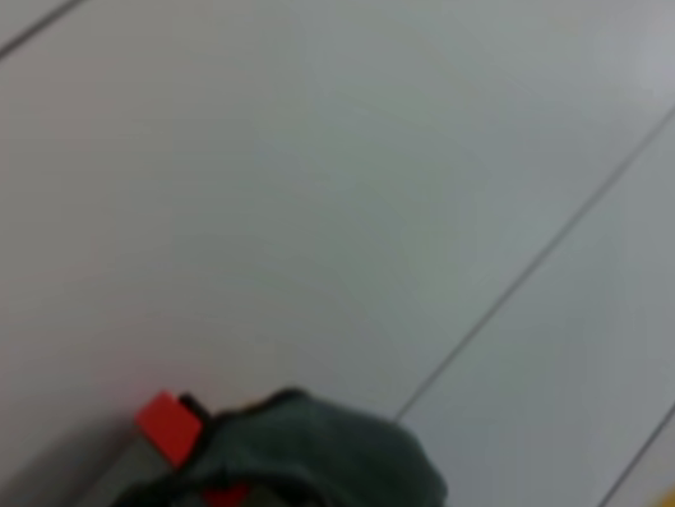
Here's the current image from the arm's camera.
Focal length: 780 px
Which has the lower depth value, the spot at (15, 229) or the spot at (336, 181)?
the spot at (15, 229)
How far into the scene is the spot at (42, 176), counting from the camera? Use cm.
36.3 cm
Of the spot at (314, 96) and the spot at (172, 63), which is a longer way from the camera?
the spot at (314, 96)
